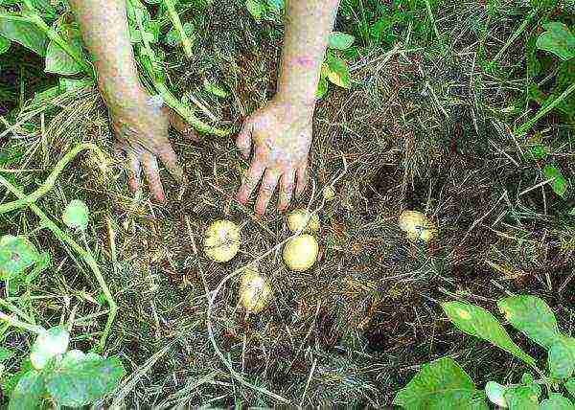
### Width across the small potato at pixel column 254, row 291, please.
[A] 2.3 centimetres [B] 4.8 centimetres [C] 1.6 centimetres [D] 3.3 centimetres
B

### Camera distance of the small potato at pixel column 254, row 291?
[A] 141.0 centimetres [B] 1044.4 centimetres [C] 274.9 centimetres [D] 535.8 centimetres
A

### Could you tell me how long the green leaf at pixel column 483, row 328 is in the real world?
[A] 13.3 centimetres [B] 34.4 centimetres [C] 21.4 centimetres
A

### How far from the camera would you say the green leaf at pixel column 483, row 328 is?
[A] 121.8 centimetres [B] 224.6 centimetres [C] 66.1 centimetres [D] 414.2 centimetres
A

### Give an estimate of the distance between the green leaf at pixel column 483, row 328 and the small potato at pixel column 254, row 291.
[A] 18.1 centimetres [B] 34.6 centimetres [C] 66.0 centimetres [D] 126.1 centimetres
B

